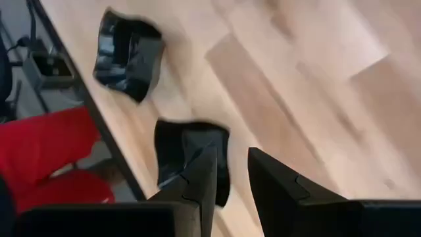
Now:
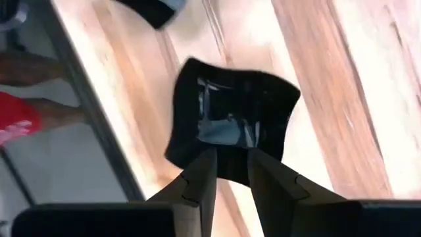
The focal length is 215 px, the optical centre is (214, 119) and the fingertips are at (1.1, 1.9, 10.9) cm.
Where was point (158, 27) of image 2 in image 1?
[141, 101]
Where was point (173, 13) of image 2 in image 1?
[148, 87]
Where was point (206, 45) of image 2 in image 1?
[177, 104]
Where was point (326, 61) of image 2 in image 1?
[260, 101]
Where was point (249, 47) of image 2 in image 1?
[205, 100]
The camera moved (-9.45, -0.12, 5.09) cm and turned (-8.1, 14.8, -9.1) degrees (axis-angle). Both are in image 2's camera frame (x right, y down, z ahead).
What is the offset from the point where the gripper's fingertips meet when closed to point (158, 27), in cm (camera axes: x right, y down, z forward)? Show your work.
Match in image 1: (141, 101)
Lens distortion: small
Without the rotation = (141, 101) rotated by (8.1, -14.8, 9.1) degrees = (76, 47)
Disparity in x = 76 - 158 = -82 px
Pixels from centre = 76 - 214 = -138 px
Depth = (focal length * move right - pixels from centre * move ahead) / disparity = (215 * (-9.45) - (-138) * 5.09) / (-82) = (-2031.75 - (-702.42)) / (-82) = -1329.33 / (-82) = 16.2 cm
Right of the camera = (x - centre x) * depth / focal length = (158 - 214) * 16.2 / 215 = -4.2 cm
Down from the camera = (y - centre y) * depth / focal length = (27 - 119) * 16.2 / 215 = -6.9 cm
From the fingertips = (right, down, depth) - fingertips = (-4.2, -6.9, 16.2) - (1.1, 1.9, 10.9) = (-5.3, -8.8, 5.3) cm
Would closing now pinch that exact spot? no
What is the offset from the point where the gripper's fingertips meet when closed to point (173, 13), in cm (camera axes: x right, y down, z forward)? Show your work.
Match in image 1: (148, 87)
Lens distortion: small
Without the rotation = (148, 87) rotated by (8.1, -14.8, 9.1) degrees = (86, 32)
Disparity in x = 86 - 173 = -87 px
Pixels from centre = 86 - 214 = -128 px
Depth = (focal length * move right - pixels from centre * move ahead) / disparity = (215 * (-9.45) - (-128) * 5.09) / (-87) = (-2031.75 - (-651.52)) / (-87) = -1380.23 / (-87) = 15.9 cm
Right of the camera = (x - centre x) * depth / focal length = (173 - 214) * 15.9 / 215 = -3.0 cm
Down from the camera = (y - centre y) * depth / focal length = (13 - 119) * 15.9 / 215 = -7.8 cm
From the fingertips = (right, down, depth) - fingertips = (-3.0, -7.8, 15.9) - (1.1, 1.9, 10.9) = (-4.1, -9.7, 5.0) cm
Would closing now pinch that exact spot? no
